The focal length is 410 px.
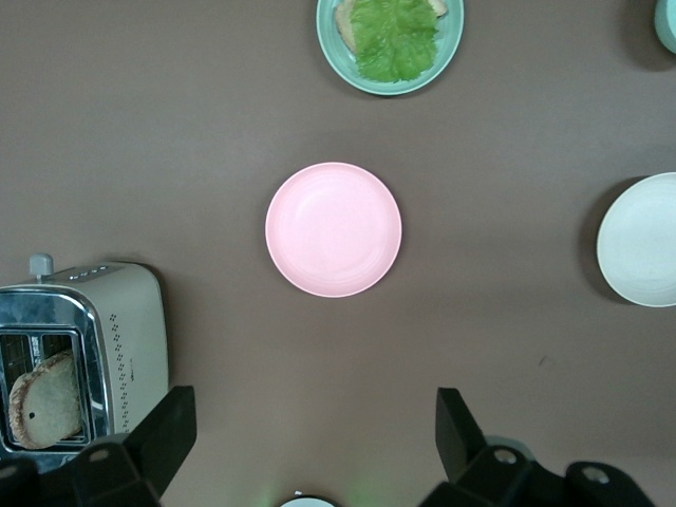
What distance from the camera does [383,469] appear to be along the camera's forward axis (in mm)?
679

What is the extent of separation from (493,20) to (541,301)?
0.410 metres

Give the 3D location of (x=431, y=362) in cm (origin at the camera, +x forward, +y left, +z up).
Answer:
(64.5, -14.2, -16.5)

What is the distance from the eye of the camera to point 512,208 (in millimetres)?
600

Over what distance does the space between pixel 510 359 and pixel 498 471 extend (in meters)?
0.596

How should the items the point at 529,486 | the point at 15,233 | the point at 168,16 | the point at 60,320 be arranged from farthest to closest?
the point at 15,233 → the point at 168,16 → the point at 60,320 → the point at 529,486

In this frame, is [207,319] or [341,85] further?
[207,319]

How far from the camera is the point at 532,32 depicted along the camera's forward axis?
559mm

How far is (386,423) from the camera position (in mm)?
664

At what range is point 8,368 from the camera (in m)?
0.501

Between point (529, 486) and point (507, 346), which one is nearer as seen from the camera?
point (529, 486)

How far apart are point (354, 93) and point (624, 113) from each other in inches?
15.08

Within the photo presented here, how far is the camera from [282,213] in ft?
1.986

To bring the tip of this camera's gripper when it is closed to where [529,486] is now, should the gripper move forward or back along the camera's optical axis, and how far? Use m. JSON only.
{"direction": "back", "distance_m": 0.067}

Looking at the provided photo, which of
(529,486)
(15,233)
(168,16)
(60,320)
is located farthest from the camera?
(15,233)

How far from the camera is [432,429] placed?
2.176 feet

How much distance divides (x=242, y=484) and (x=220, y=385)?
18.4 centimetres

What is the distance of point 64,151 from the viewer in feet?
1.980

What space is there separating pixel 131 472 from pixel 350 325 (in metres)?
0.543

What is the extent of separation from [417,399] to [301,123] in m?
0.464

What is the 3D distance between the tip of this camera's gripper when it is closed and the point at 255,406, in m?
0.549

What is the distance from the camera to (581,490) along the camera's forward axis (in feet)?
0.302

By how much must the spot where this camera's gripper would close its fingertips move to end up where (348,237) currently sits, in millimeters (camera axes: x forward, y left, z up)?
(450, -20, 94)

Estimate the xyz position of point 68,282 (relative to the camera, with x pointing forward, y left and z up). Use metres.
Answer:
(0.508, 0.342, -0.031)

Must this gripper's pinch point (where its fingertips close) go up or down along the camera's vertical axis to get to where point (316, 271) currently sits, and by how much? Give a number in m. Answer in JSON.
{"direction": "up", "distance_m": 0.041}

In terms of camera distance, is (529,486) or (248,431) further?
(248,431)

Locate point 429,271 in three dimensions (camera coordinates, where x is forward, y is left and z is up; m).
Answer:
(0.621, -0.133, -0.021)
